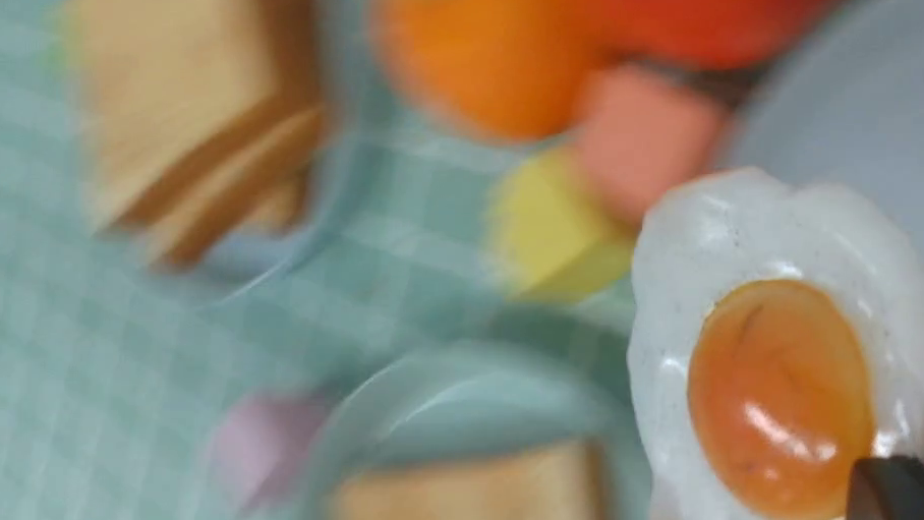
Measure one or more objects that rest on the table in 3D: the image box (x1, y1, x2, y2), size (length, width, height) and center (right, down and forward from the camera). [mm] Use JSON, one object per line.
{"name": "yellow block", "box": [489, 148, 635, 302], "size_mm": [39, 35, 40], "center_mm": [36, -9, 287]}

